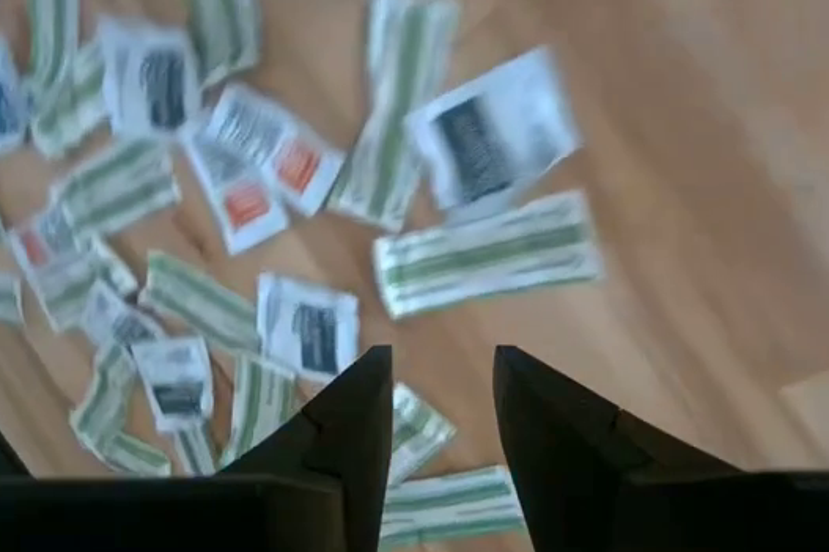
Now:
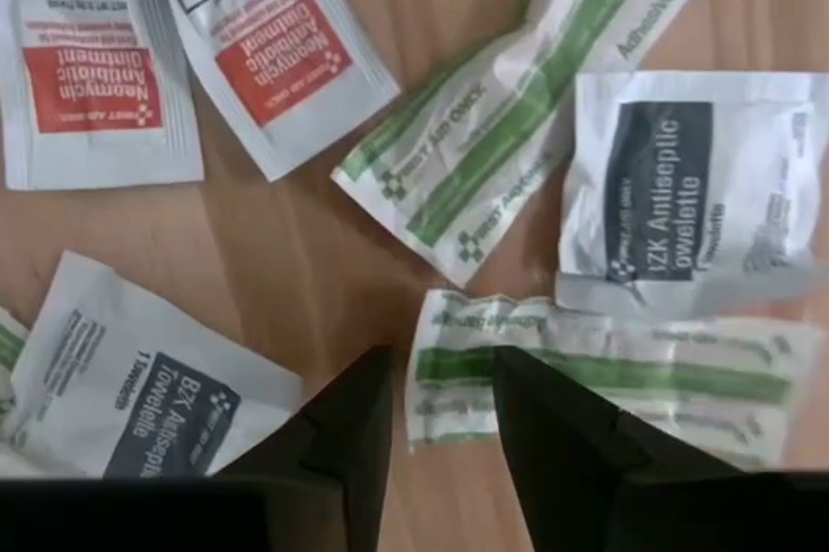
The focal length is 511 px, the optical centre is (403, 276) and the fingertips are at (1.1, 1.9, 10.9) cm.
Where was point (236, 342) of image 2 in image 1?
[326, 288]
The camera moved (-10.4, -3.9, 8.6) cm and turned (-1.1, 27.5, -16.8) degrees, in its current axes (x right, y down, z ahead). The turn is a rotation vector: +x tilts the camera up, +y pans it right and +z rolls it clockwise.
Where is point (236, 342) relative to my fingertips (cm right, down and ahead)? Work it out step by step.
Match in image 1: (326, 288)
Lens distortion: small
Without the rotation = (326, 288) rotated by (1.1, -27.5, 16.8) degrees = (36, 210)
Shift in x = 36 - 236 = -200 px
Pixels from centre = 36 - 403 = -367 px
Depth = (focal length * move right - pixels from centre * move ahead) / shift = (511 * (-10.4) - (-367) * 8.6) / (-200) = (-5314.4 - (-3156.2)) / (-200) = -2158.2 / (-200) = 10.8 cm
Right of the camera = (x - centre x) * depth / focal length = (236 - 403) * 10.8 / 511 = -3.5 cm
Down from the camera = (y - centre y) * depth / focal length = (342 - 276) * 10.8 / 511 = 1.4 cm
Offset = (right, down, depth) - fingertips = (-3.5, 1.4, 10.8) - (1.1, 1.9, 10.9) = (-4.6, -0.5, -0.1) cm
Between the fingers? maybe
